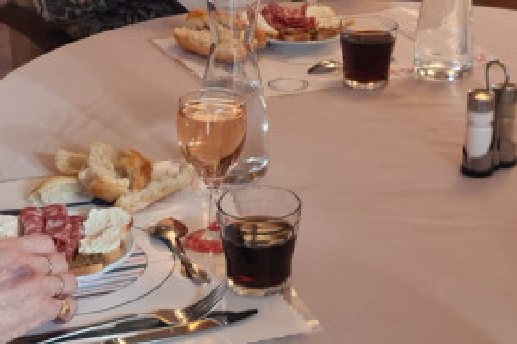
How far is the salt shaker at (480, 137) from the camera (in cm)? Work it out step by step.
Edge pixels: (480, 87), (477, 177)
Real size ≈ 9.9 cm
Size in pixels = √((480 - 477)² + (177 - 87)²) = 90 px
Focal length ≈ 1140 px
Distance = focal length · real size / size in pixels = 1140 · 9.9 / 90 = 125.4 cm
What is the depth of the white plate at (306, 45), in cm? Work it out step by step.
Edge pixels: (265, 47), (338, 46)
Real size ≈ 10.9 cm
Size in pixels = √((338 - 265)² + (47 - 46)²) = 73 px
Distance = focal length · real size / size in pixels = 1140 · 10.9 / 73 = 170.2 cm
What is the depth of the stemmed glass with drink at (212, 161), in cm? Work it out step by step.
Edge pixels: (210, 88), (210, 255)
Real size ≈ 17.4 cm
Size in pixels = 255 - 88 = 167 px
Distance = focal length · real size / size in pixels = 1140 · 17.4 / 167 = 118.8 cm
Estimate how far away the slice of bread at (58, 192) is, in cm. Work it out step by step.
Edge pixels: (25, 198), (90, 196)
Real size ≈ 6.9 cm
Size in pixels = √((90 - 25)² + (198 - 196)²) = 65 px
Distance = focal length · real size / size in pixels = 1140 · 6.9 / 65 = 121.0 cm
